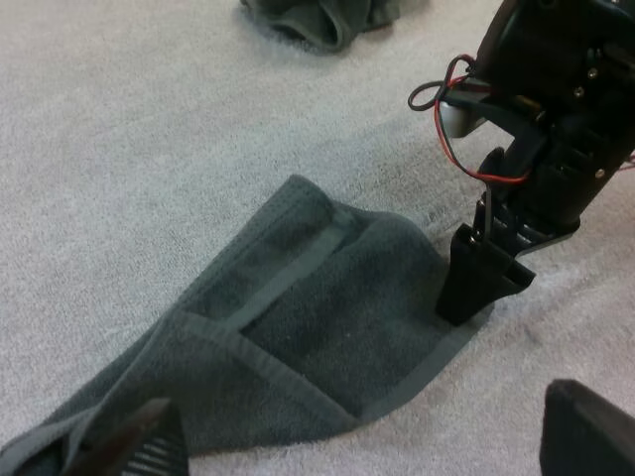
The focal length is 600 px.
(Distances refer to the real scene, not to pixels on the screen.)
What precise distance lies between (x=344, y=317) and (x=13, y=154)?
0.265 metres

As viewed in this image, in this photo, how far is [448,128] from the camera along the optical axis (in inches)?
15.06

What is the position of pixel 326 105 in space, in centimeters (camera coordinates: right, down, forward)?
(-0.4, -12.6, 53.4)

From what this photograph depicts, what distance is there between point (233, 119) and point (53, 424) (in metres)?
0.273

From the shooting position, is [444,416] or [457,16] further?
[457,16]

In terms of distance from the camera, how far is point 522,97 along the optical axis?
1.100 ft

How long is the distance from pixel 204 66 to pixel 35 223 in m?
0.205

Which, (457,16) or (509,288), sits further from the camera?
(457,16)

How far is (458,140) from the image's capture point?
0.542 meters

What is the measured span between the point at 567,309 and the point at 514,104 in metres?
0.189

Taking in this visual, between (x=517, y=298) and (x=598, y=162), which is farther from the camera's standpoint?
(x=517, y=298)

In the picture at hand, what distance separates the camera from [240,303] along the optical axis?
394 millimetres

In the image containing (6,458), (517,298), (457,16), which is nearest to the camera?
(6,458)

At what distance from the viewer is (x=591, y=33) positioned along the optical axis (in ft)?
0.966

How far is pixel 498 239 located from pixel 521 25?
12.4 centimetres

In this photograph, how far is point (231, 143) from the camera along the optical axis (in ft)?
1.598

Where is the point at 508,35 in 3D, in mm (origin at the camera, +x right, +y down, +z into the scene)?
(91, -110, 315)

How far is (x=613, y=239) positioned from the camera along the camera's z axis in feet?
1.673

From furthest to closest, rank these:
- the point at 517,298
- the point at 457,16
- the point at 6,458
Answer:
the point at 457,16, the point at 517,298, the point at 6,458

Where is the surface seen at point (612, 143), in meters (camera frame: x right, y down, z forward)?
(0.146, -0.055, 0.317)

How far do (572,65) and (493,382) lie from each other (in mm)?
212

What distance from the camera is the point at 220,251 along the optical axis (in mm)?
427

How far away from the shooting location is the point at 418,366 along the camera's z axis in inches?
15.94
